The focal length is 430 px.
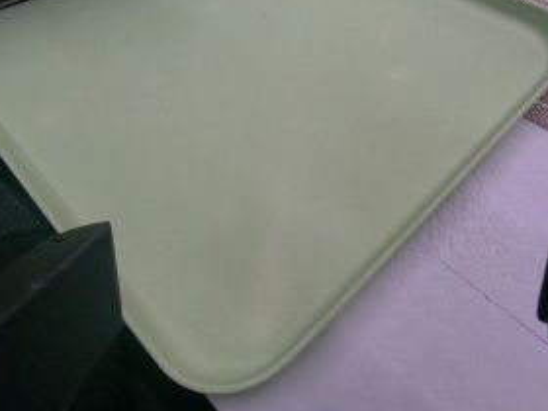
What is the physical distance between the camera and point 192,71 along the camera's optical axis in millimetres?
262

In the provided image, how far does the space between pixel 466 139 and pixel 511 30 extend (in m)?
0.09

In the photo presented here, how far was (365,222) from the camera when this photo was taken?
19.4 cm

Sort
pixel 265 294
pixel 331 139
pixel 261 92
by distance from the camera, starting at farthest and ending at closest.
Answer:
pixel 261 92 → pixel 331 139 → pixel 265 294

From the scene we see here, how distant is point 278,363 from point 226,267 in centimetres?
5.1

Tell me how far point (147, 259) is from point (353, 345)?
101mm

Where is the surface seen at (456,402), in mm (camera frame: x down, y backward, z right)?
(73, -154, 68)

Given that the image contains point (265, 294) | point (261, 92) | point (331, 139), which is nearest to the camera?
point (265, 294)

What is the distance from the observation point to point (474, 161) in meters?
0.19

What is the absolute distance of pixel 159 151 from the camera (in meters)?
0.23

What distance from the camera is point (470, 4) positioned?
0.833ft

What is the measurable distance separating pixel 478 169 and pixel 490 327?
3.01 inches

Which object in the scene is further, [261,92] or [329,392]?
[261,92]

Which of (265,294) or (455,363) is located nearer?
(455,363)

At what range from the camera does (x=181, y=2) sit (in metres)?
0.30

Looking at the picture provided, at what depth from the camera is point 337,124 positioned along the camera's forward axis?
22.5cm

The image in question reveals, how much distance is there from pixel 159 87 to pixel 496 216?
0.20 m

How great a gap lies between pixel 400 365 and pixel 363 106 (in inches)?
5.21

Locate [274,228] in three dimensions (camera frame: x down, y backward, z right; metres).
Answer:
(0.011, -0.199, 0.001)

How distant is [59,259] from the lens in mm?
73

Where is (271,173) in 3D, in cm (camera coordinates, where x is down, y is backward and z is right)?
(-1.6, -21.6, -0.1)

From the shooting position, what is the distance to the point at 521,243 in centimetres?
18.1
